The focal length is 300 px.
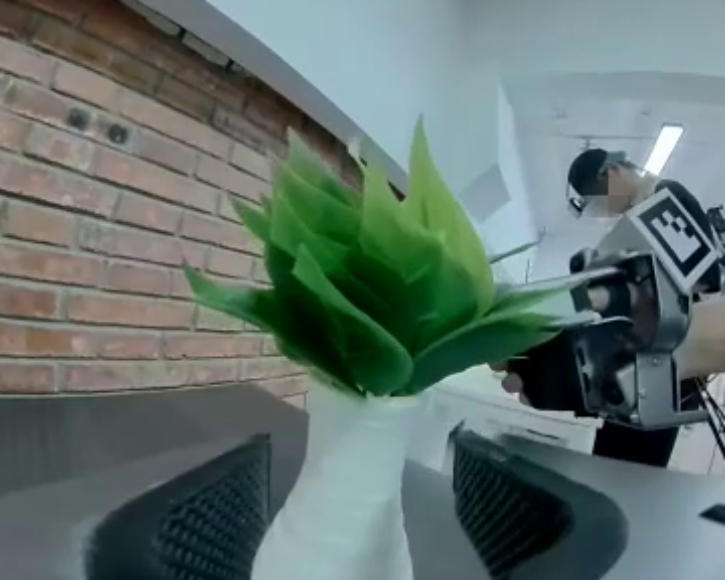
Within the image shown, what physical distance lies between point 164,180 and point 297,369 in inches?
22.59

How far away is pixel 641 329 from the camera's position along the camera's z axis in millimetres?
150

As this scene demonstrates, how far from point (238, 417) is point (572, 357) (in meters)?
0.511

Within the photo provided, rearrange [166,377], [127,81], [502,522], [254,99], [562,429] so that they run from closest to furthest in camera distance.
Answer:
1. [502,522]
2. [127,81]
3. [166,377]
4. [254,99]
5. [562,429]

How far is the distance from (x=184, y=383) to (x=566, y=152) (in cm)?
403.6

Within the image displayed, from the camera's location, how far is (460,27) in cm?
130.3

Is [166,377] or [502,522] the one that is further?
[166,377]

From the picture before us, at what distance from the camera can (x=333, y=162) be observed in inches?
33.75

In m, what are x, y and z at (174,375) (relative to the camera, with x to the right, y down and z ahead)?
(-0.377, 0.170, 0.542)

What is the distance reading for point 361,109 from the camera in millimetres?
722

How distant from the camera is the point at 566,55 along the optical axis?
1073 millimetres

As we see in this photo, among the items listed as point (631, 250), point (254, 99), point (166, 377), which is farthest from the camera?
point (254, 99)

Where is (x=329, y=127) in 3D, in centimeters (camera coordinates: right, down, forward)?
(-8.9, -42.8, 74.5)

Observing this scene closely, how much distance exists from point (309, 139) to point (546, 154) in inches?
137.59

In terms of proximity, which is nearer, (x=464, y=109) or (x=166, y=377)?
(x=166, y=377)

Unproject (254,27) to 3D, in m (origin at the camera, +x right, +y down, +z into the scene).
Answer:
(-0.199, -0.480, 0.439)

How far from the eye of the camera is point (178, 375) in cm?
54.9

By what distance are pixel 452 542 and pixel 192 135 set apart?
764 mm

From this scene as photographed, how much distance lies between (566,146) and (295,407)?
3.787m

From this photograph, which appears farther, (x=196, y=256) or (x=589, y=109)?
(x=589, y=109)

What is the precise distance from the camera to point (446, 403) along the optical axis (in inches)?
38.76

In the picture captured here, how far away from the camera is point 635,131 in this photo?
236.2 cm

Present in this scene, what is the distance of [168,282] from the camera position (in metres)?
0.522
